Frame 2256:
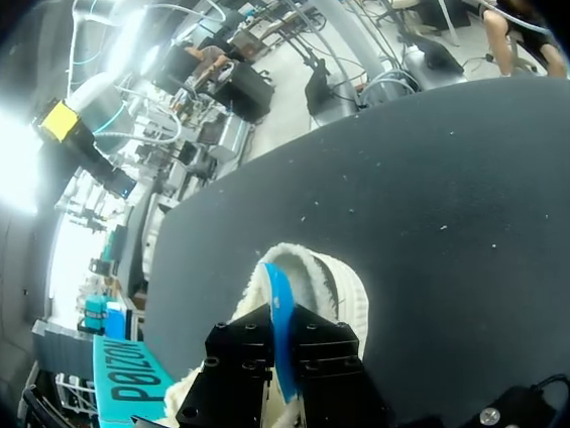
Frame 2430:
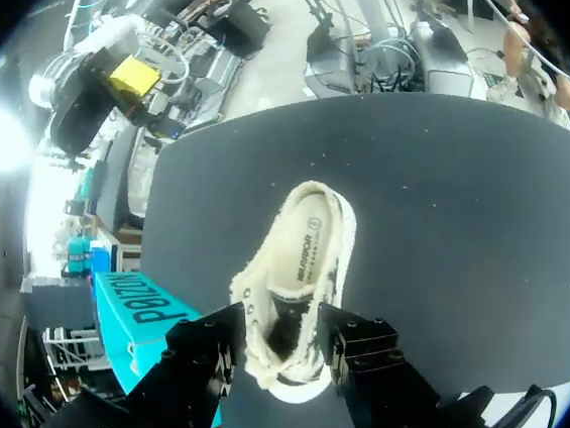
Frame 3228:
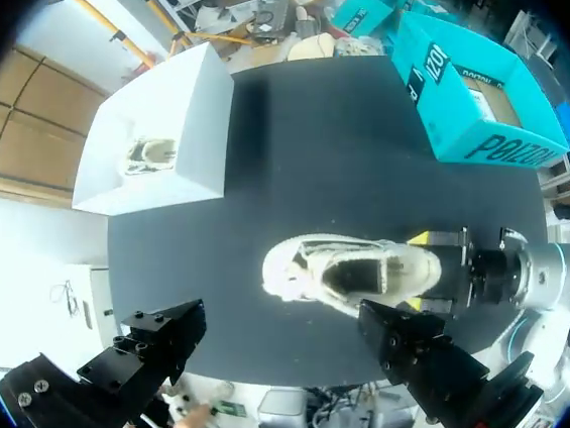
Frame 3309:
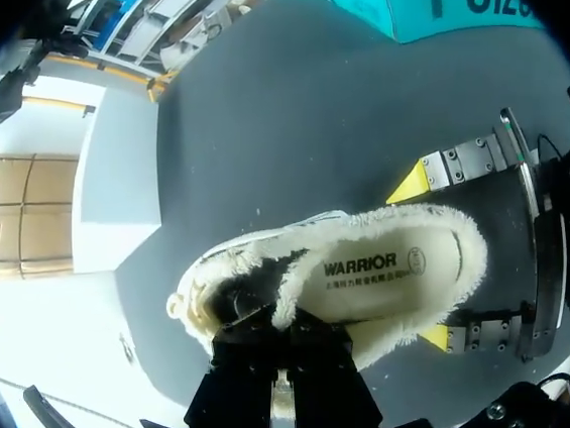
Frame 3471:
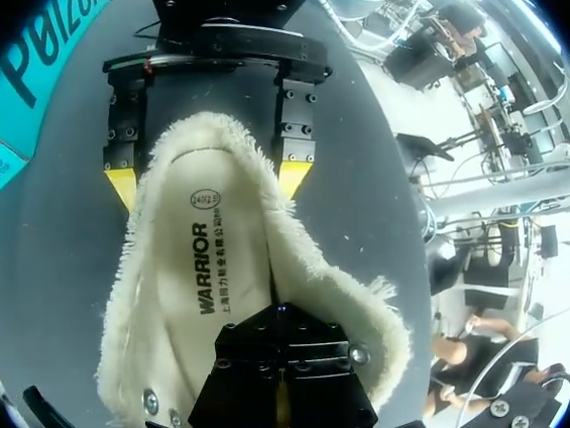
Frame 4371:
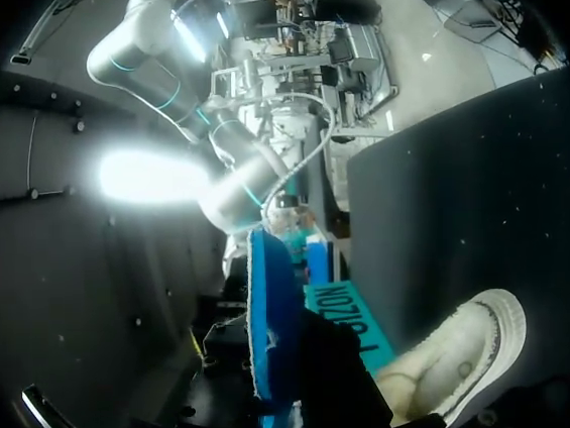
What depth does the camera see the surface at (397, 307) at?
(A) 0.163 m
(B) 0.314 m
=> B
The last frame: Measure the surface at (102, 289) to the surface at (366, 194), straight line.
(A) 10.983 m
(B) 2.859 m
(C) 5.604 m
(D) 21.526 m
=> B
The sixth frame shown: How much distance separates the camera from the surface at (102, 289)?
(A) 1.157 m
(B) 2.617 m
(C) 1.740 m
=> C
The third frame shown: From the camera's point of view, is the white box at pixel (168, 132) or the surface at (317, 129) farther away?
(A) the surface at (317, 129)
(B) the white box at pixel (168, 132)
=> B
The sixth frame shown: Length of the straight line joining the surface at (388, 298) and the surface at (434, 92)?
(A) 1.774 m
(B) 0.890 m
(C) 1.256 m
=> C
